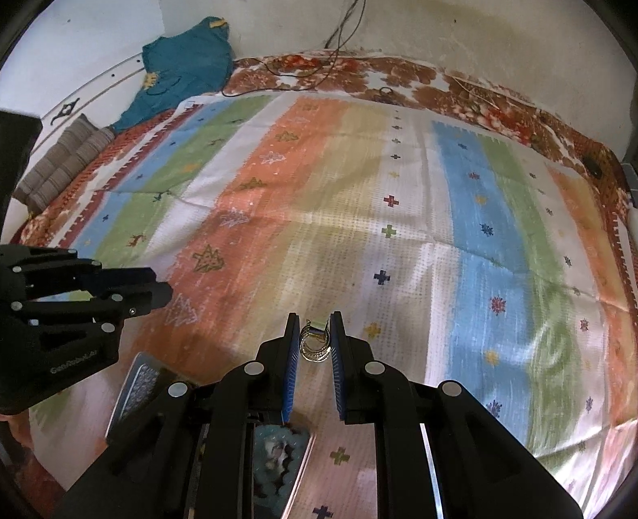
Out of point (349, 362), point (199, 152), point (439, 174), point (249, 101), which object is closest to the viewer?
point (349, 362)

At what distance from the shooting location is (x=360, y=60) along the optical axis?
618 mm

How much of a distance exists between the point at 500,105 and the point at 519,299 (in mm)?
656

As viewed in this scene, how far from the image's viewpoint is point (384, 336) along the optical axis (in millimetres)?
208

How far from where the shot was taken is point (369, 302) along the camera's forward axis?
23.0 cm

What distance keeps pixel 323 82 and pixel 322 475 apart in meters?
0.785

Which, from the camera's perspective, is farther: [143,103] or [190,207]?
[143,103]

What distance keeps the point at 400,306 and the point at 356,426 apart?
0.116 m

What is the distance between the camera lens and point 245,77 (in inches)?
24.43

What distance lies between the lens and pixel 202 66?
1.926 ft

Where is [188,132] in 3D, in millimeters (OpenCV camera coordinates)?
(-298, -291, 458)

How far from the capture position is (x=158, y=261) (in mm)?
258

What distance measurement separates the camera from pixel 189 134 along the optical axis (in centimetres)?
45.0

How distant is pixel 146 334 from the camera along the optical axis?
20.4 centimetres

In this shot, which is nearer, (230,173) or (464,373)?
(464,373)

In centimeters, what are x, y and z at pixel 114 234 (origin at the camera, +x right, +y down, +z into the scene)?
(-31.7, -3.9, 29.0)

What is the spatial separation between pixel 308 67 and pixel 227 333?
80.7cm

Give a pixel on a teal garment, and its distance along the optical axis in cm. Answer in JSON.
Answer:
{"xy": [186, 66], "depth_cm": 57.8}
